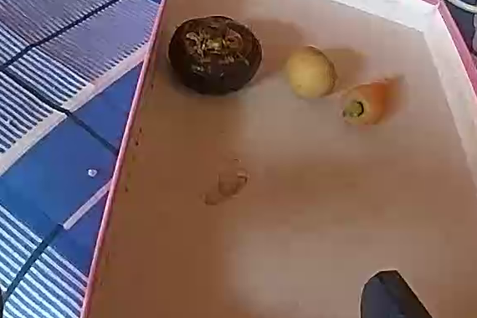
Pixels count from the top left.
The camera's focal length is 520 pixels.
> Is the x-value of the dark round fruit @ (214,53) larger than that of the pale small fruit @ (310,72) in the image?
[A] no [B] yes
A
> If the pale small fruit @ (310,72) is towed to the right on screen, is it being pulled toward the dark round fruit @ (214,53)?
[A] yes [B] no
B
